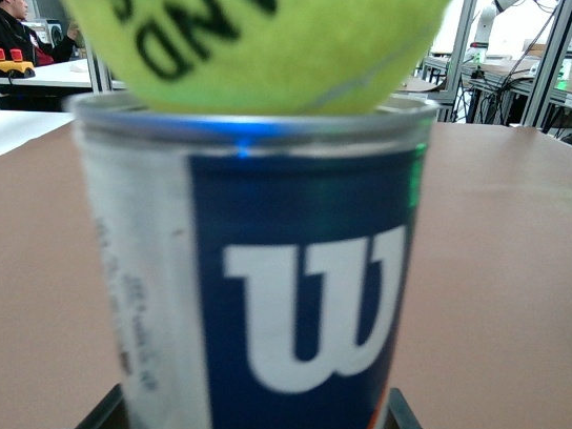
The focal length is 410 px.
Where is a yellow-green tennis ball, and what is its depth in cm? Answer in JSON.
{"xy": [192, 56], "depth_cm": 6.9}
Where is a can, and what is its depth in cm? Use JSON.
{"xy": [256, 232], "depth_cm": 7.2}
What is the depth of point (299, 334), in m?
0.080
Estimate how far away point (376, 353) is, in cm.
9.1
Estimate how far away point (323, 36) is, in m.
0.068
